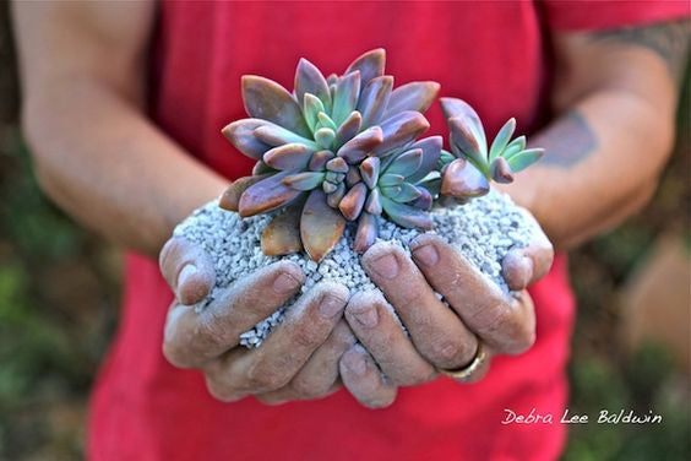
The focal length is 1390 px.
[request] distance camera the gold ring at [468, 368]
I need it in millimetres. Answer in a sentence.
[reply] It's 639 millimeters away.
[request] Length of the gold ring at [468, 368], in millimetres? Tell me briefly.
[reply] Probably 20 millimeters.
